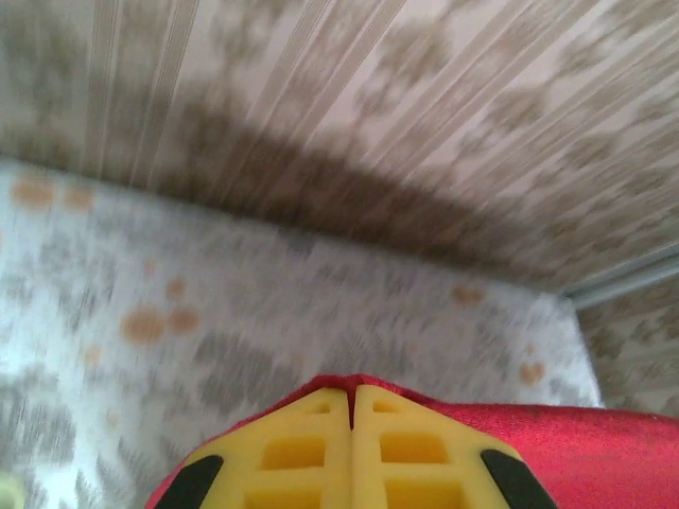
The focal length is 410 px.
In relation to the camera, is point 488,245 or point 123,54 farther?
point 488,245

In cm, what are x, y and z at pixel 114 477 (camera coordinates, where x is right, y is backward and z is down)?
(-20.3, -36.2, 19.7)

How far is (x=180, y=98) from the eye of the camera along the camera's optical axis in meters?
0.393

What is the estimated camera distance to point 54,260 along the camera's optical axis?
0.411 meters

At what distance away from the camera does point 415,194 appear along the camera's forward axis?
561 millimetres

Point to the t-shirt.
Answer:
(594, 451)

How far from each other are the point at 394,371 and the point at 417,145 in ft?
0.992

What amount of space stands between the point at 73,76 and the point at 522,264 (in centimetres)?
74.1

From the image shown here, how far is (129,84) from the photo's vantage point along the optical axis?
0.374 metres

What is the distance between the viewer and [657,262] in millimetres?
786

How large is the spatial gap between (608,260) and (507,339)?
280 millimetres

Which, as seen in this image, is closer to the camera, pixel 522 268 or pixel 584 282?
pixel 522 268

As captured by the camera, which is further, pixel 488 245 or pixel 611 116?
pixel 488 245

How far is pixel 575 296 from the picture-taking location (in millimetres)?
907

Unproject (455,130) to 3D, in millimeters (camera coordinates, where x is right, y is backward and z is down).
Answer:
(125, -459, -138)

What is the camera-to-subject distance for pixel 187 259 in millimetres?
485

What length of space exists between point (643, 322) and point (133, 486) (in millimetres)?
900

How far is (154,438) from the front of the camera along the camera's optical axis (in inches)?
15.38
